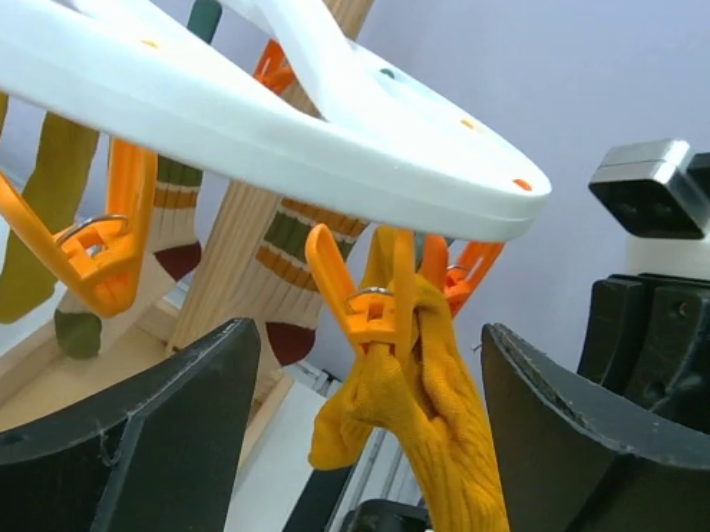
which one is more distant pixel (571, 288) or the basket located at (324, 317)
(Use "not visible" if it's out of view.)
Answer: not visible
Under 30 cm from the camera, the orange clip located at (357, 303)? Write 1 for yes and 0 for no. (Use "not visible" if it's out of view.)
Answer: 1
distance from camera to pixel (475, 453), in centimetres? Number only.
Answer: 19
